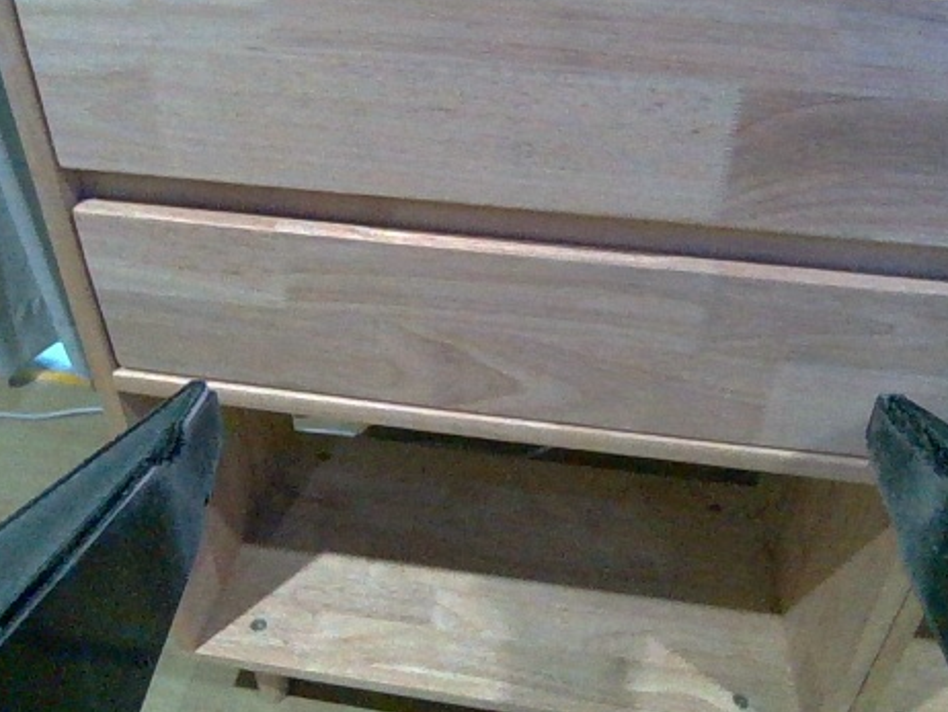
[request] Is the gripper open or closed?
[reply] The gripper is open.
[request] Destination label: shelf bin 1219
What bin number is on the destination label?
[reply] The destination label gives bin number 1219.
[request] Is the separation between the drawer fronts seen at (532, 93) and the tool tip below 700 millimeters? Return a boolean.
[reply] true
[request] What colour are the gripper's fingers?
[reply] The gripper's fingers are black.
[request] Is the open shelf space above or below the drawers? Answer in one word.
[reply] Below
